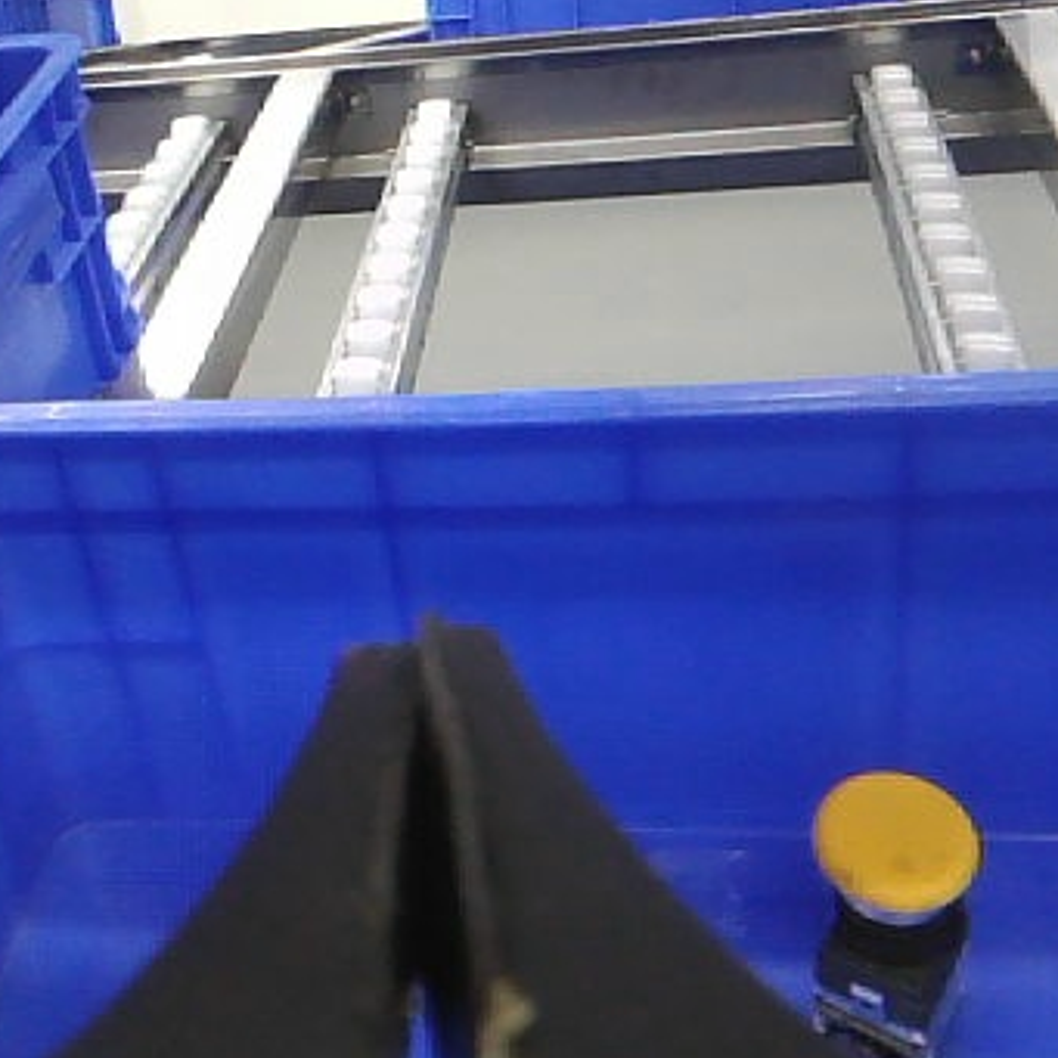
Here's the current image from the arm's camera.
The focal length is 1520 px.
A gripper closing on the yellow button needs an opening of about 3.8 cm.
